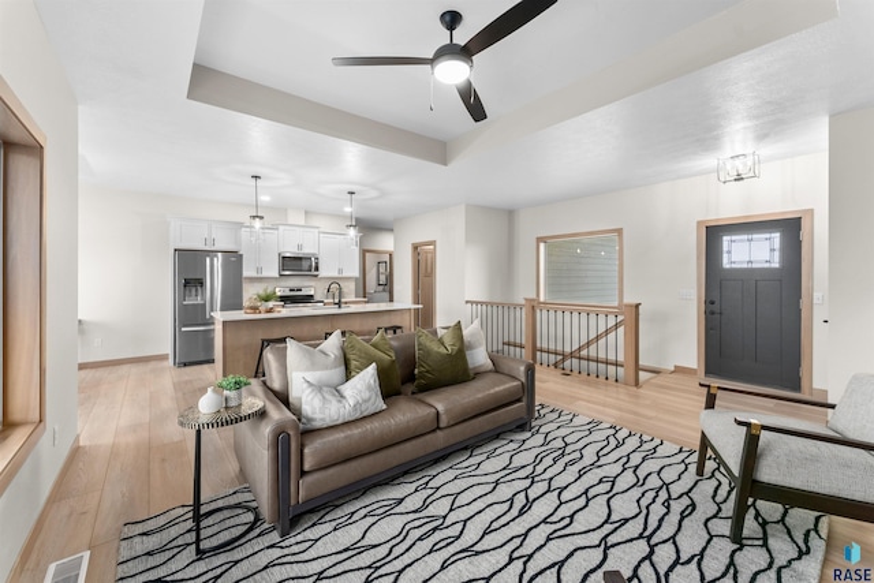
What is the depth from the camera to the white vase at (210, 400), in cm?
185.3
